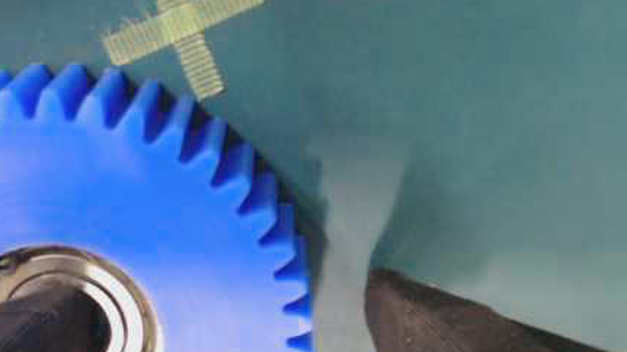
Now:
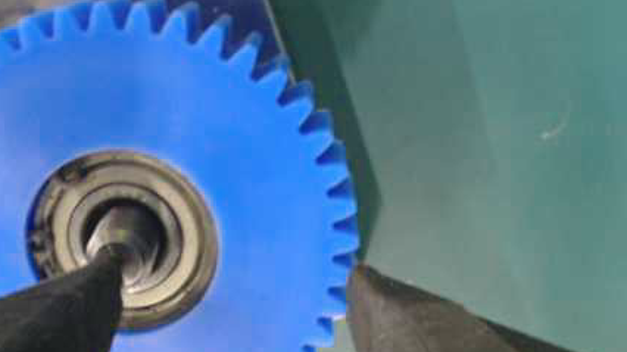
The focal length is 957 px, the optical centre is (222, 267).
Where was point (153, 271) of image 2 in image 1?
moved
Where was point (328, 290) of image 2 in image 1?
moved
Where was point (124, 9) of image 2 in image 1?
moved
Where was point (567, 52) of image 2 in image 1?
out of view
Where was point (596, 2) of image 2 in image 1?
out of view
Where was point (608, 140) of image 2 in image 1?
out of view
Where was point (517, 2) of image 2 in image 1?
out of view
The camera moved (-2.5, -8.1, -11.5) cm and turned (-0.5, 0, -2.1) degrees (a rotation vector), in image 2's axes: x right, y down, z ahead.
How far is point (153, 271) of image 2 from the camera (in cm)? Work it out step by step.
In image 1: it moved, so can't triangulate
Depth by eye ≈ 18.0 cm
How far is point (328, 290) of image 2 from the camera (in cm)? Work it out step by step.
In image 1: it moved, so can't triangulate
Depth by eye ≈ 18.0 cm
